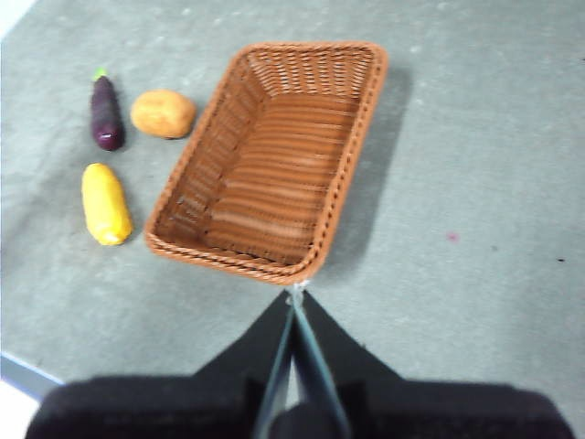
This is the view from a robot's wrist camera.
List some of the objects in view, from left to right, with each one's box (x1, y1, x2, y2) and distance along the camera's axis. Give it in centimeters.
1. yellow corn: [81, 163, 133, 245]; 47.6 cm
2. purple eggplant: [90, 69, 124, 151]; 55.5 cm
3. brown potato: [131, 89, 197, 138]; 51.5 cm
4. brown wicker basket: [145, 41, 388, 284]; 47.0 cm

